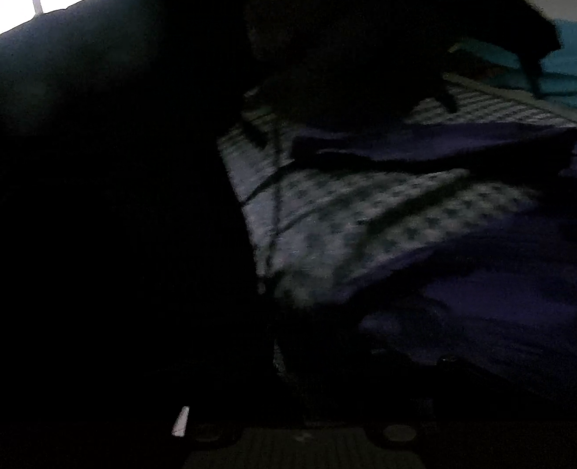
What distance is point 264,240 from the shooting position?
28.7cm

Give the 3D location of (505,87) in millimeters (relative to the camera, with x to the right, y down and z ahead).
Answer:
(394, -281, 472)

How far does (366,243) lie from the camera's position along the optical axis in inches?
9.18

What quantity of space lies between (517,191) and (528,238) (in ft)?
0.277

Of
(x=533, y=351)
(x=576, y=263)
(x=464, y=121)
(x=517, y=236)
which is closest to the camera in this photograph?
(x=533, y=351)

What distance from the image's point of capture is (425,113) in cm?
44.4

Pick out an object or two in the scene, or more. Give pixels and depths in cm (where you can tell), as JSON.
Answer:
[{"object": "person", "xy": [101, 195]}, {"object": "garment", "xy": [520, 288], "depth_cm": 15.1}, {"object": "sleeve-like strip", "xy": [432, 146], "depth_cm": 32.1}, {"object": "sheet", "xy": [365, 226], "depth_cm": 24.9}]

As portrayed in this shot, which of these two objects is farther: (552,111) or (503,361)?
(552,111)

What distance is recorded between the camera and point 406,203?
10.22 inches

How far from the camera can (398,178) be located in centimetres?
29.7

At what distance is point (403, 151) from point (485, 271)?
0.669 ft

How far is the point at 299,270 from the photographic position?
24.1 cm

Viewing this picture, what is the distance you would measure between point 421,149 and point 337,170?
0.095m

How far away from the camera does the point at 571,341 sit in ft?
0.367

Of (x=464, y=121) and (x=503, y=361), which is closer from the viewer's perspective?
(x=503, y=361)

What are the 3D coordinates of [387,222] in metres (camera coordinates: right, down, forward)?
(0.076, -0.010, 0.247)

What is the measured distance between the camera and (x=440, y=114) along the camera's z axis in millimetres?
433

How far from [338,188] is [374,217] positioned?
63 millimetres
